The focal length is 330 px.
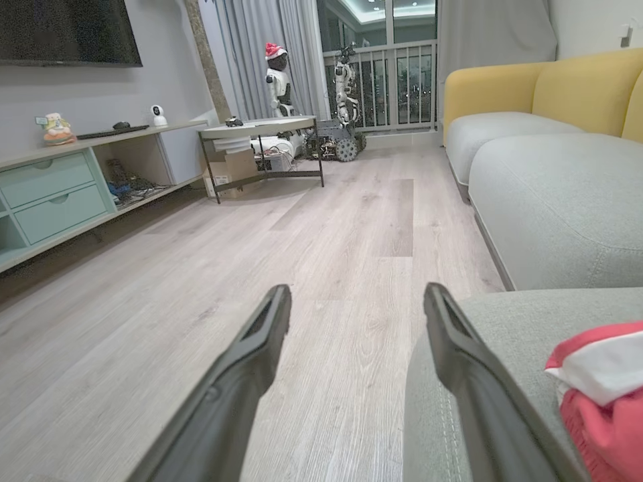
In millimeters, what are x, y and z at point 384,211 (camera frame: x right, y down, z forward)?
(335, -154, 1763)

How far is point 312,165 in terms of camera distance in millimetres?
3174

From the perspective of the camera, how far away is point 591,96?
4.857 feet

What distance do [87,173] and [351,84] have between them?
239.2 cm

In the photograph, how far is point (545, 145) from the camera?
3.715 feet

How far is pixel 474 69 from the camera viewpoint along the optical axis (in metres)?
2.465

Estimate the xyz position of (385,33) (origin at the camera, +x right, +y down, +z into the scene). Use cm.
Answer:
(68.8, -223.9, 352.7)

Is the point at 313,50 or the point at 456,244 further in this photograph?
the point at 313,50

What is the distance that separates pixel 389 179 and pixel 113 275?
171.6cm

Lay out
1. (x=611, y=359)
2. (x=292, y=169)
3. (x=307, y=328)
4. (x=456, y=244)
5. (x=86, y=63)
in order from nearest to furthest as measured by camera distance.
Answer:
(x=611, y=359), (x=307, y=328), (x=456, y=244), (x=86, y=63), (x=292, y=169)

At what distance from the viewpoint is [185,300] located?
121.9cm

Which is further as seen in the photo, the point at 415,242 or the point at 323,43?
the point at 323,43

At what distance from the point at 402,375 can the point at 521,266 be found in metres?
0.382

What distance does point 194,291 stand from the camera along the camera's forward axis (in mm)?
1276

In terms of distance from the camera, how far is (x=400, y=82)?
3640mm

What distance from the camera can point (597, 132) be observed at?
4.655ft

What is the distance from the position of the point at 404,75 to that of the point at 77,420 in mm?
3872

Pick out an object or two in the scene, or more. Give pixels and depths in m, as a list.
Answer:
- seat (597, 302): 0.362 m
